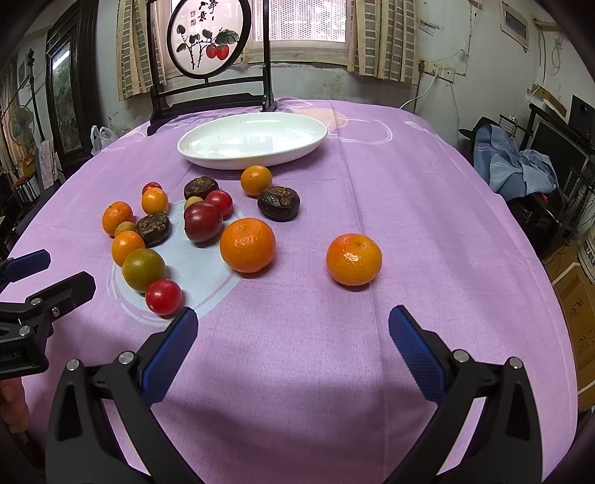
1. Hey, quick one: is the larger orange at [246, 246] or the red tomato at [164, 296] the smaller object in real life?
The red tomato
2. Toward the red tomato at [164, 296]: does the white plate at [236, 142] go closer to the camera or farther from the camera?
Closer
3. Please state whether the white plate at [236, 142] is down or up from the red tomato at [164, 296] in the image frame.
Up
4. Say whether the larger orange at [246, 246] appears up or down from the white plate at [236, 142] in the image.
Down
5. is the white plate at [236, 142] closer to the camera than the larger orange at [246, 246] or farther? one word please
Farther
